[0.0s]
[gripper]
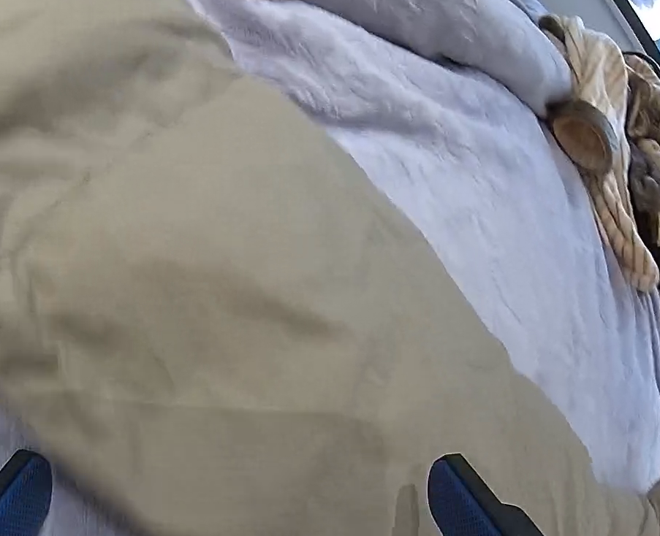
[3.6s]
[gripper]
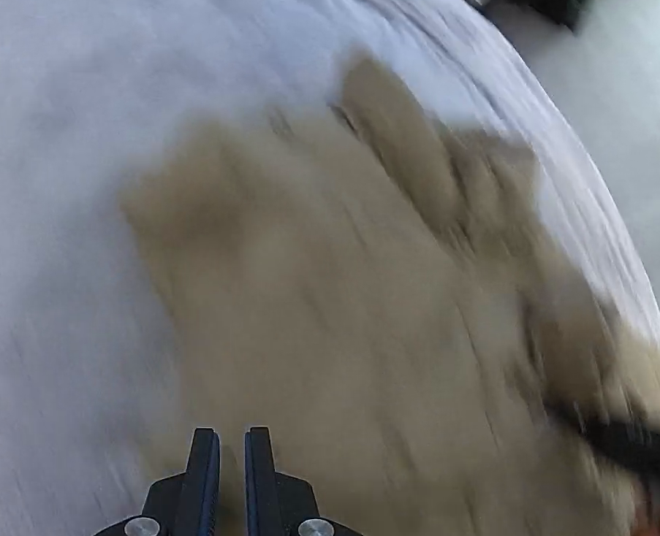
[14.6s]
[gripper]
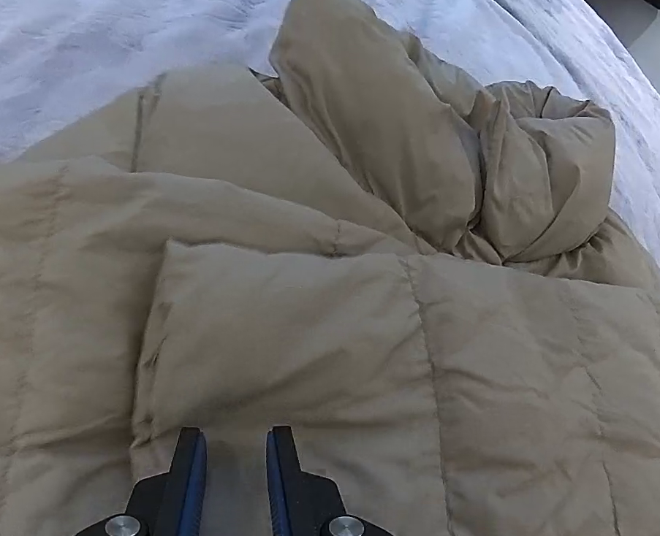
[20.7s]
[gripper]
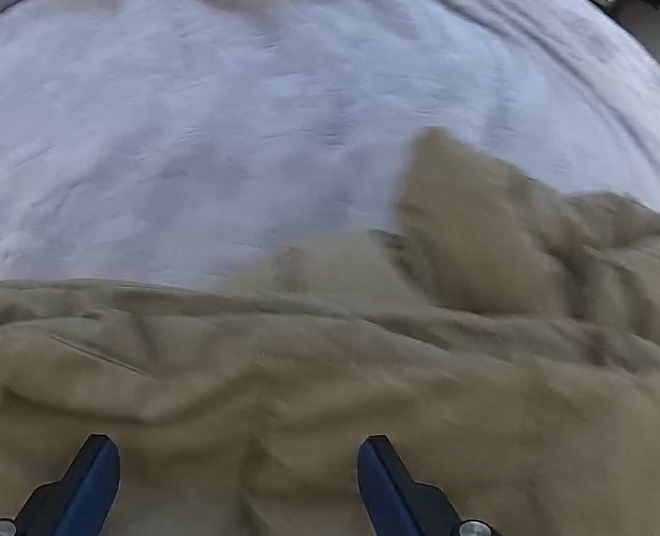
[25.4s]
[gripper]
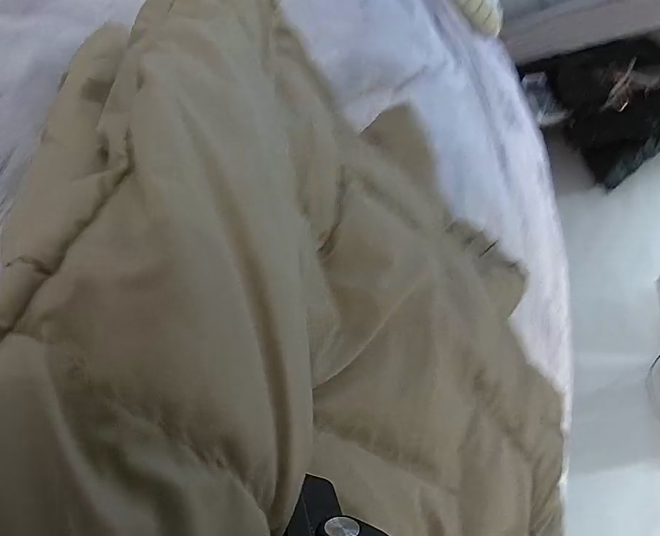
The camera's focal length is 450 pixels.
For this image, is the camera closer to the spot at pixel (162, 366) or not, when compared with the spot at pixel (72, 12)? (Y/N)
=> Y
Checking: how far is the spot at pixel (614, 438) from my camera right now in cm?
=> 132.8 centimeters
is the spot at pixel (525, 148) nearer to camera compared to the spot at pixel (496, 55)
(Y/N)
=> Y
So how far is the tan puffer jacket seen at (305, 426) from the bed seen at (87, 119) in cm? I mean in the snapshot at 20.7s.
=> 26.6 centimeters
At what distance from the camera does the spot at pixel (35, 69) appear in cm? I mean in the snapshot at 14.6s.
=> 21.2 centimeters
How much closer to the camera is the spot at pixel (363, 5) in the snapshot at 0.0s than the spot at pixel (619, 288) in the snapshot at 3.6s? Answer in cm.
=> 39.5 centimeters
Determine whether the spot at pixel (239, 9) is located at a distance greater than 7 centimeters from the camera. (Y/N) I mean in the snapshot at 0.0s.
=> Y
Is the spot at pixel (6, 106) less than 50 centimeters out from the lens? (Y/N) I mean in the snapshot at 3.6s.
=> Y
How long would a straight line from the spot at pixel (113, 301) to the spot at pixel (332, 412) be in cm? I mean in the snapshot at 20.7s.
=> 7.6 centimeters
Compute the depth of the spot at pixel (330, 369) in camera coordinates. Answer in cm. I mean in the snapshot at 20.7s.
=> 13.6 centimeters
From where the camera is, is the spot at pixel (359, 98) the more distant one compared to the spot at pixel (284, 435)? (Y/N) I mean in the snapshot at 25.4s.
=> Y
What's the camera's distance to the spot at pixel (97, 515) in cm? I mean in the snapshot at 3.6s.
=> 14.1 centimeters
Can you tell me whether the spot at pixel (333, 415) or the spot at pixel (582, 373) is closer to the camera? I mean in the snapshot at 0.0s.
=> The spot at pixel (333, 415)
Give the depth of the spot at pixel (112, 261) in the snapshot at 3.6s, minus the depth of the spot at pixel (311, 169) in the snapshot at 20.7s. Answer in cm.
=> -8.4 centimeters
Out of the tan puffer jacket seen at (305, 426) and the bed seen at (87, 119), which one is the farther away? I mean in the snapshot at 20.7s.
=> The bed
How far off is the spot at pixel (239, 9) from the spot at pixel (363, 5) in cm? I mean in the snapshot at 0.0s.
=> 9.8 centimeters
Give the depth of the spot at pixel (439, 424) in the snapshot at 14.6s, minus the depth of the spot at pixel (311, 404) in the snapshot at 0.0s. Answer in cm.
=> 3.4 centimeters
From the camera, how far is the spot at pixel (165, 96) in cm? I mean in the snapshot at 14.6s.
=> 16.9 centimeters
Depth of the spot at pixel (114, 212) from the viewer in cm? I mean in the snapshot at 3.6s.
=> 22.2 centimeters
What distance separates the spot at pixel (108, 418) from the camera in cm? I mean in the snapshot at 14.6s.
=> 11.2 centimeters
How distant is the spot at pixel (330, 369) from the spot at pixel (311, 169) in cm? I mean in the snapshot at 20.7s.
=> 18.2 centimeters
